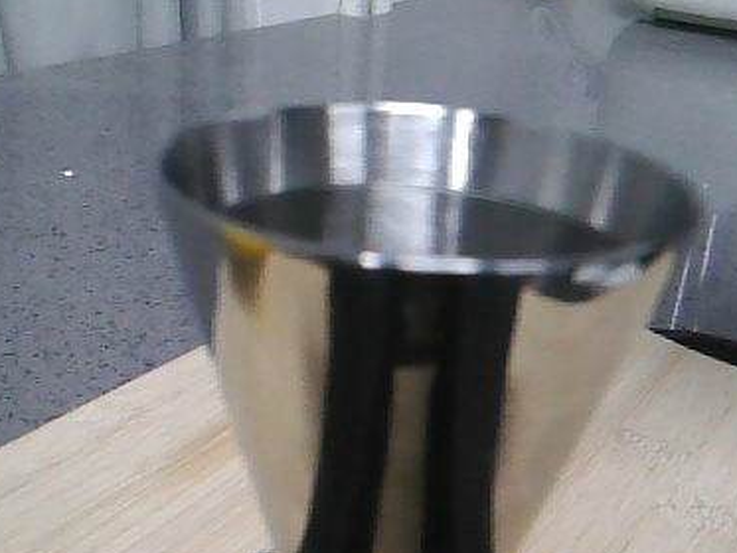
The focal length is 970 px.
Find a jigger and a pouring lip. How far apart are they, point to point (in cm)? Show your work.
Jigger: pixel (425, 281), depth ≈ 6.1 cm
Pouring lip: pixel (609, 257), depth ≈ 6.5 cm
Difference across the image ≈ 1.2 cm
Depth difference = 6.5 - 6.1 = 0.4 cm
Distance = √(difference across the image² + depth difference²) = √(1.2² + 0.4²) = 1.3 cm
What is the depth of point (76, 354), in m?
0.315
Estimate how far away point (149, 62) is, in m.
0.663
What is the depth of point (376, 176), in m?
0.102
